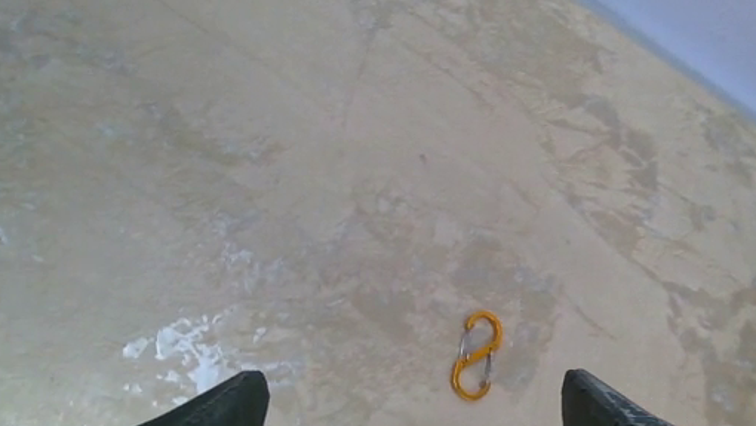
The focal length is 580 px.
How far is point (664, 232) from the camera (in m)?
0.408
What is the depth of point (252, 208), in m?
0.298
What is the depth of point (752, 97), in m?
0.491
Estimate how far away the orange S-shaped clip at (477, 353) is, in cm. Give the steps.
Real span ≈ 5.2 cm
Edges: (465, 399), (488, 312)
Apparent span = sqrt((488 - 465)^2 + (399 - 312)^2) = 90 px
Distance from the camera = focal length * real span / apparent span = 580 * 5.2 / 90 = 33.5 cm
